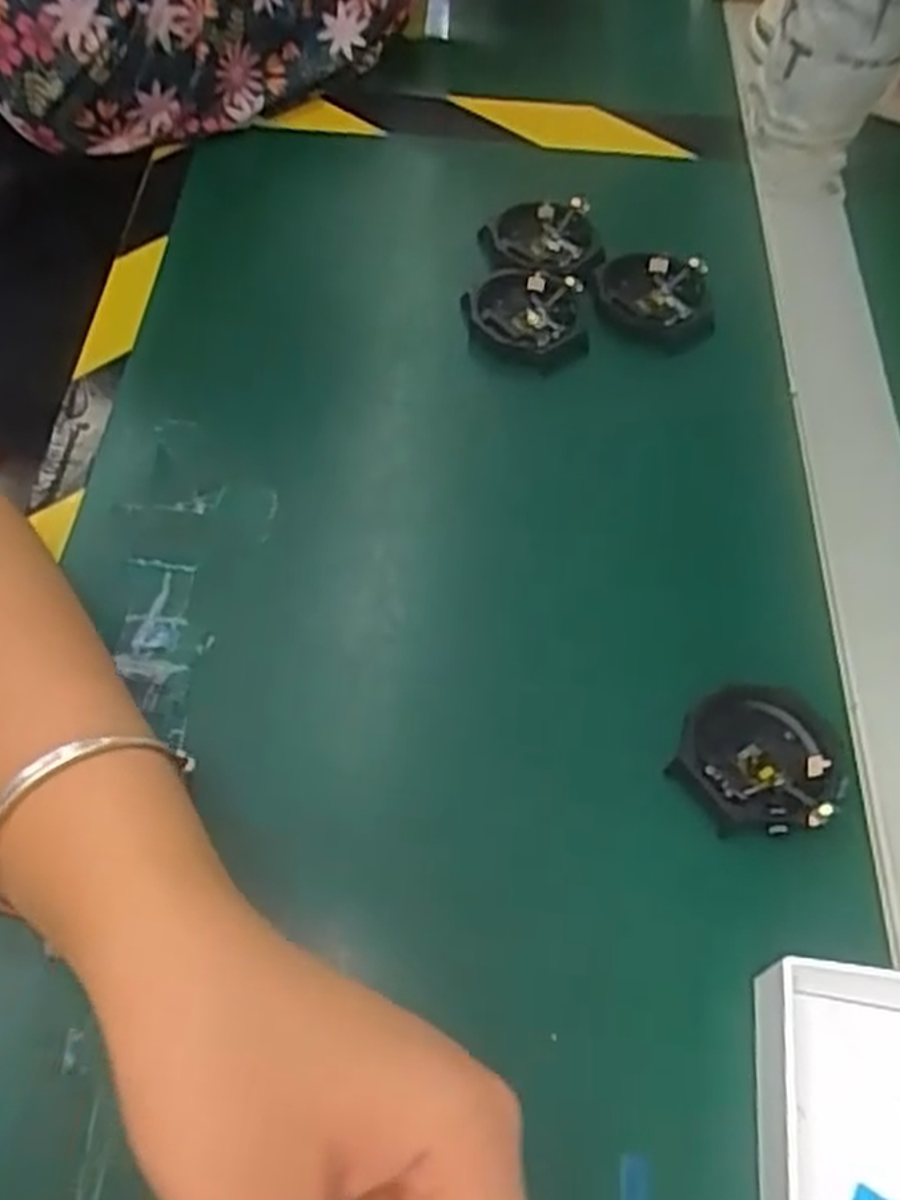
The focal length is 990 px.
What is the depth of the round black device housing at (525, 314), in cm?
43.5
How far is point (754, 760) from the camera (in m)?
0.316
